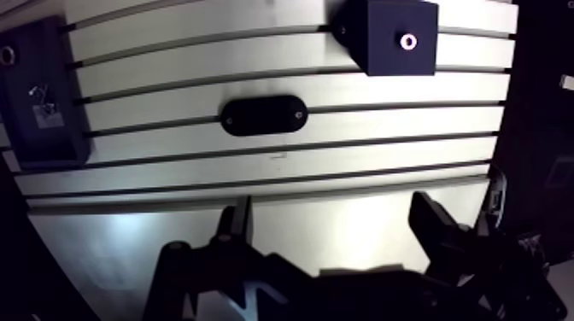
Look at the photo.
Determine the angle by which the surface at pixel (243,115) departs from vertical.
75 deg
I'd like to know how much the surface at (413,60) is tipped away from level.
2 deg
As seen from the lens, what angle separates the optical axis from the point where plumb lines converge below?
30 deg
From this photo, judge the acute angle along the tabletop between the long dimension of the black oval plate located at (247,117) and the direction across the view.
4 deg
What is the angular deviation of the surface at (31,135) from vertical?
89 deg
